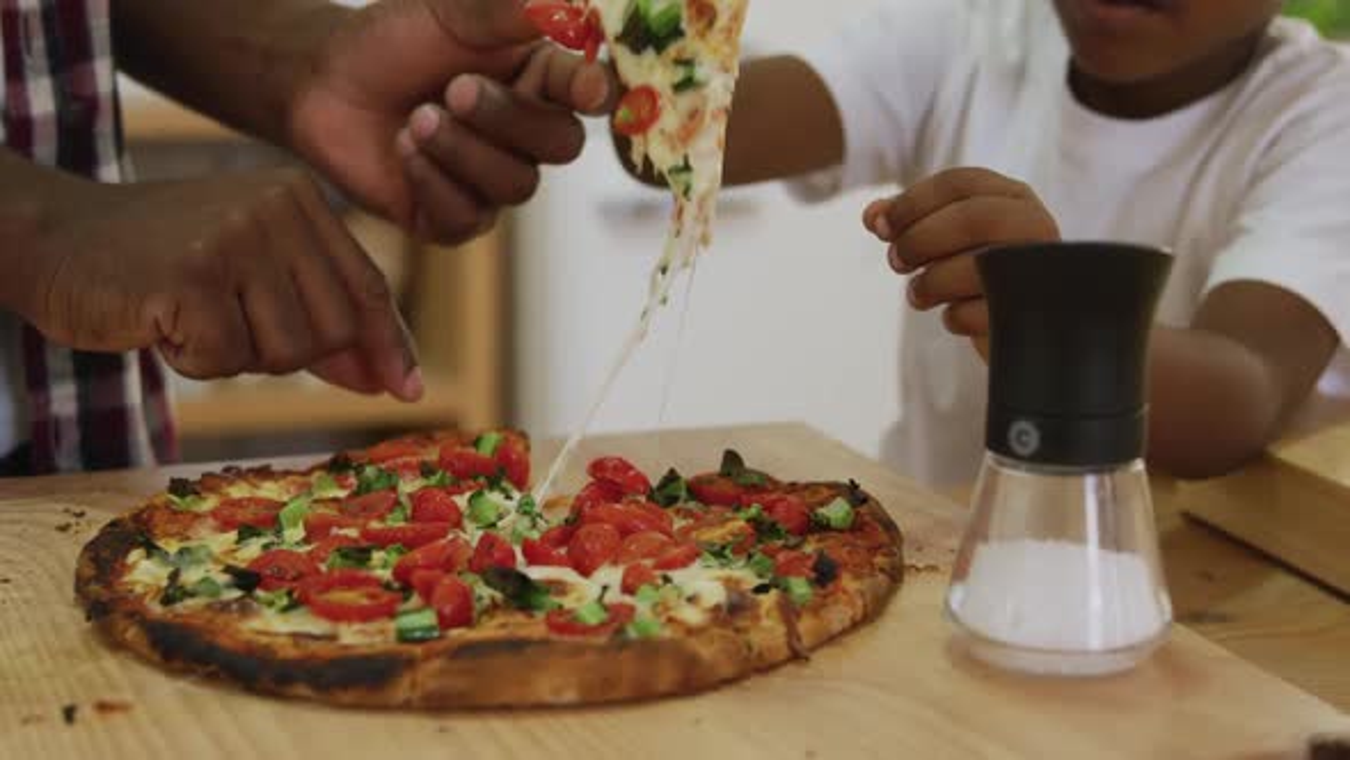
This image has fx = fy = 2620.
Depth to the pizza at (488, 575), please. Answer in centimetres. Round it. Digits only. 88
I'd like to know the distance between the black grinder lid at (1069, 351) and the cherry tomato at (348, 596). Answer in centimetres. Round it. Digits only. 26
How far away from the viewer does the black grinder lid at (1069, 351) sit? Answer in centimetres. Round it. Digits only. 81
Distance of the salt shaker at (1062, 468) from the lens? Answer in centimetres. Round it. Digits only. 83
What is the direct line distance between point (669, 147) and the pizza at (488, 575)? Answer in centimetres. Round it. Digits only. 19
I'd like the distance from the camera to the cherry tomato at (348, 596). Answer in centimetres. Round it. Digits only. 88
